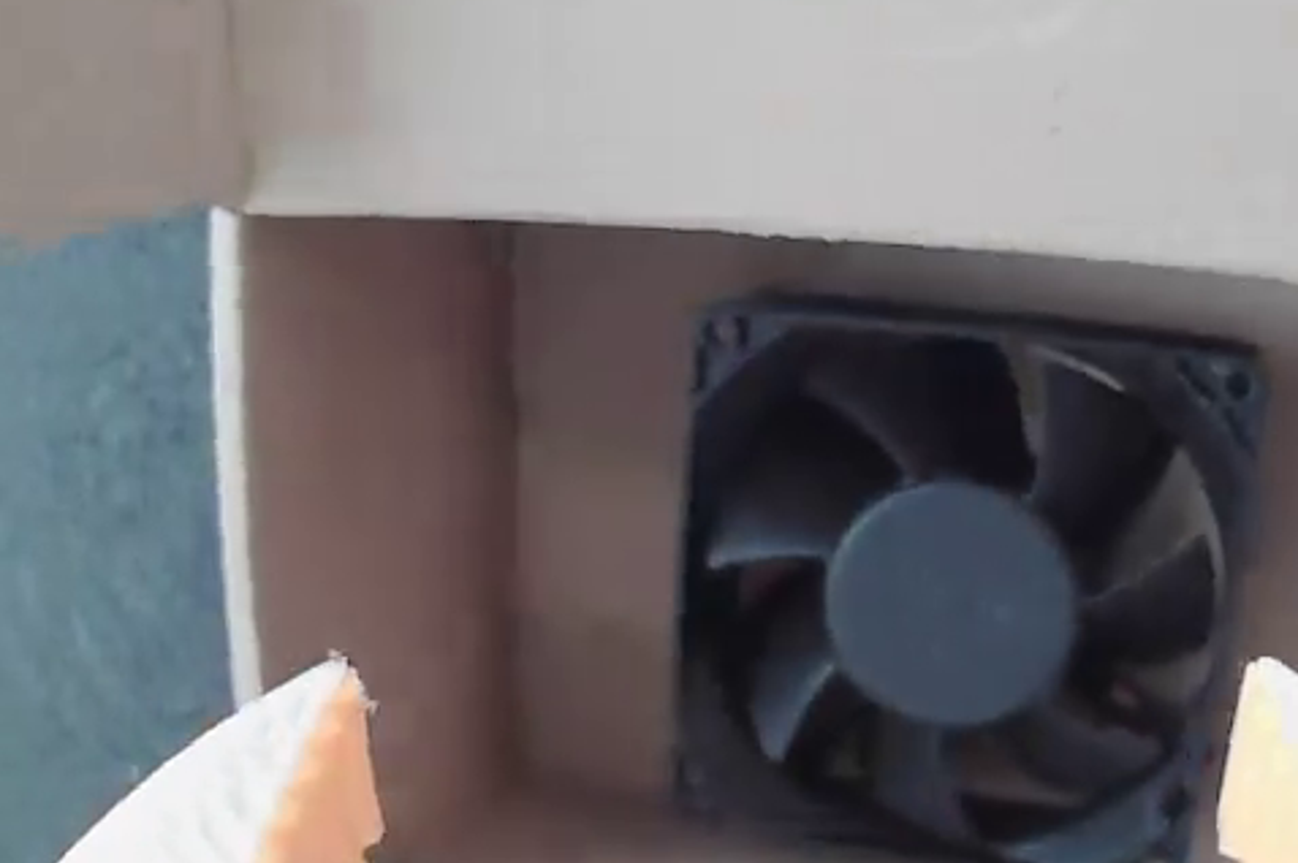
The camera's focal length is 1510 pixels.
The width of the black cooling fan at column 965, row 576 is 9.1 centimeters.
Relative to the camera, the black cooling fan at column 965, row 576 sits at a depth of 23.9 centimeters.
